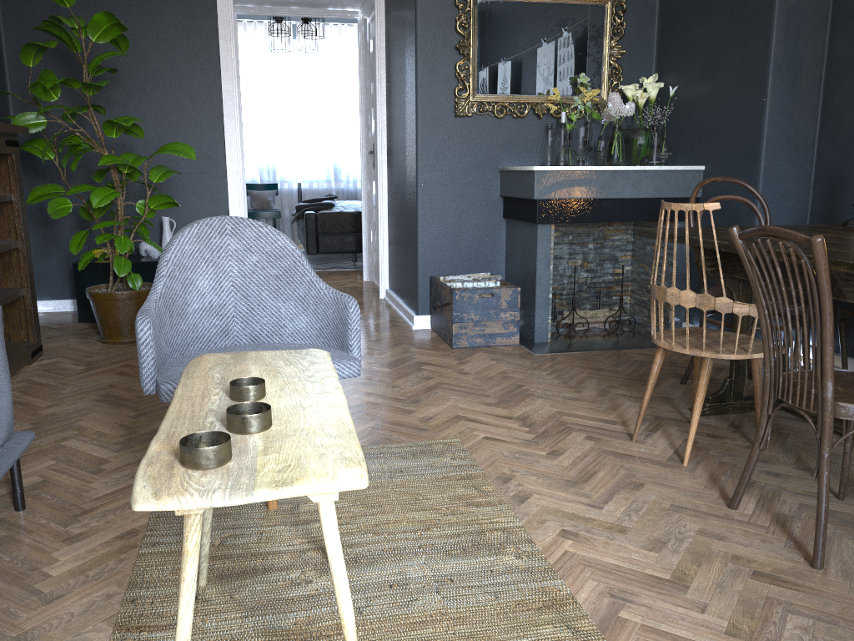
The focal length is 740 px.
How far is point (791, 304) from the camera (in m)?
3.507
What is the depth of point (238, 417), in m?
1.183
